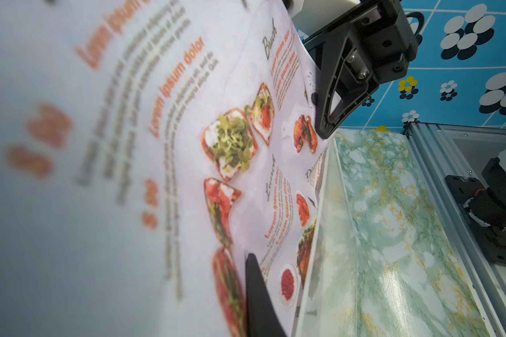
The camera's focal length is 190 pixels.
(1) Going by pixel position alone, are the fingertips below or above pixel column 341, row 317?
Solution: Above.
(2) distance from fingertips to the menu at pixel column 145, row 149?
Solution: Approximately 7.1 cm.
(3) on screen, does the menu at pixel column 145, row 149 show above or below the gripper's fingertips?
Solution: Above.
